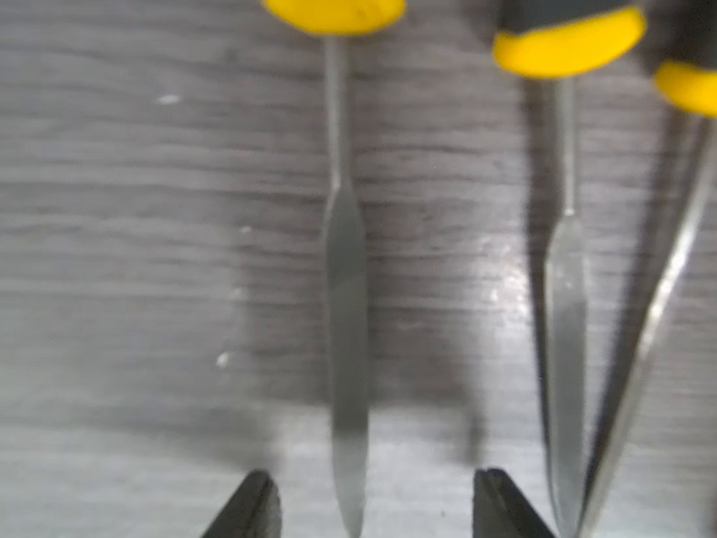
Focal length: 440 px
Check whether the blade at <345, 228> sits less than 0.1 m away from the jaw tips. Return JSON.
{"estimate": true}

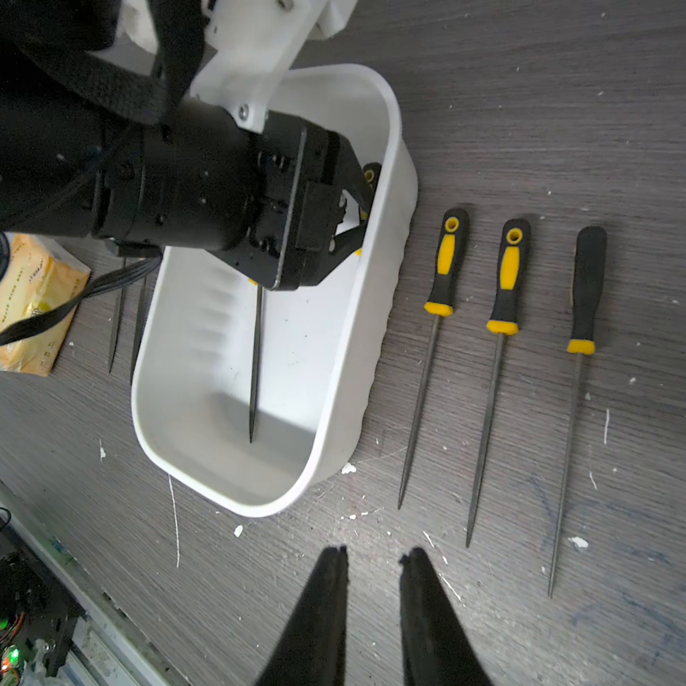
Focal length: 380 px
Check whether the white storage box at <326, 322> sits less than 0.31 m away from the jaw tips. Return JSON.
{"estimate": true}

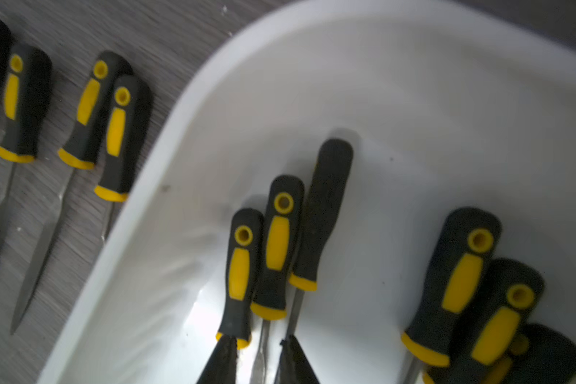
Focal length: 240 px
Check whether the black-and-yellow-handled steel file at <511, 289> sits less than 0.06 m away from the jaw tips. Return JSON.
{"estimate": false}

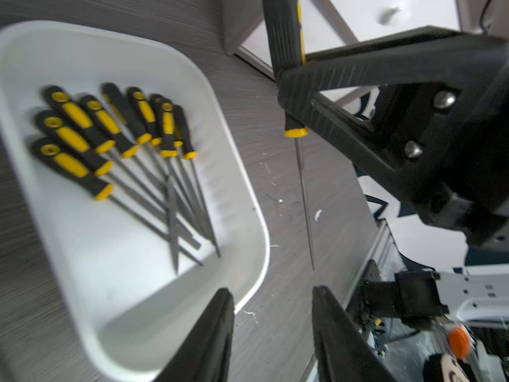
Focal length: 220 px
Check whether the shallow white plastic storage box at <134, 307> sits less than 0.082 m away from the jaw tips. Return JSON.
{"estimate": false}

